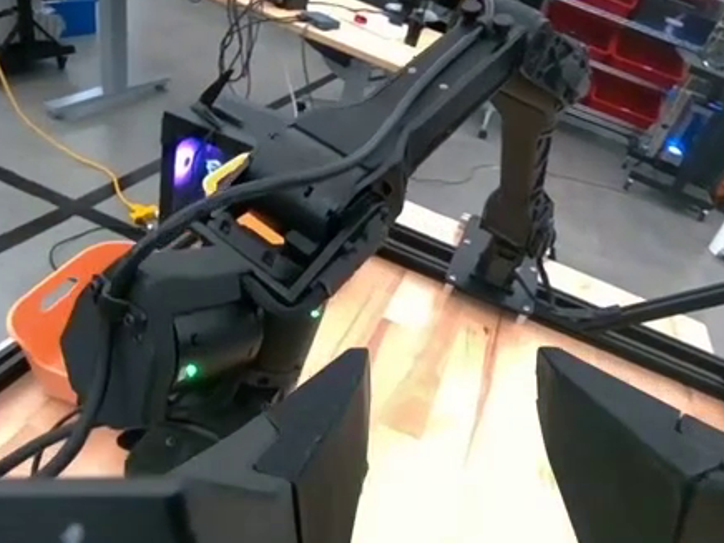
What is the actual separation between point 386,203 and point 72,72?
310.6cm

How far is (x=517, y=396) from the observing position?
595 millimetres

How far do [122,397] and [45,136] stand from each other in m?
2.495

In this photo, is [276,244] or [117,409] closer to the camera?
[117,409]

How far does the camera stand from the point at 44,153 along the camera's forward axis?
2251 mm

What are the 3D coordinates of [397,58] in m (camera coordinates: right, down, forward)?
(0.125, -0.714, 1.812)

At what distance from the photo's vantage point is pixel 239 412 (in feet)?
0.992

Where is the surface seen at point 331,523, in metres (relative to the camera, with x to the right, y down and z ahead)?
(-0.004, 0.035, 0.075)

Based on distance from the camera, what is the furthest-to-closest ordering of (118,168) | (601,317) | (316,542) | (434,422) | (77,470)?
(118,168)
(601,317)
(434,422)
(77,470)
(316,542)

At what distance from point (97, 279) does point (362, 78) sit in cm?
221.5

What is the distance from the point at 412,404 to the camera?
0.551 m

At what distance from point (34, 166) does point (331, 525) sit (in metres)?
2.471

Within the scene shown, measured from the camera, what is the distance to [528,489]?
0.500 meters

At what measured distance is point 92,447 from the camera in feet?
1.442

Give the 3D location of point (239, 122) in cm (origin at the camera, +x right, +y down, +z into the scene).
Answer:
(-29.5, -36.7, 135.7)

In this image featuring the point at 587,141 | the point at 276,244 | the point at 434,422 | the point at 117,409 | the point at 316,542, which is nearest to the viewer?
the point at 316,542

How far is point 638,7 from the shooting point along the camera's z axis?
363.1cm

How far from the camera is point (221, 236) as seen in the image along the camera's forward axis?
271 mm

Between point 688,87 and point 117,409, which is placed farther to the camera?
point 688,87

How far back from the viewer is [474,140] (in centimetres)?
364.4

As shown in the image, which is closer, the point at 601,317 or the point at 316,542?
the point at 316,542

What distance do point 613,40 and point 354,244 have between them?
425.4 cm

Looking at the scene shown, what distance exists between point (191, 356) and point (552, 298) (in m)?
0.599
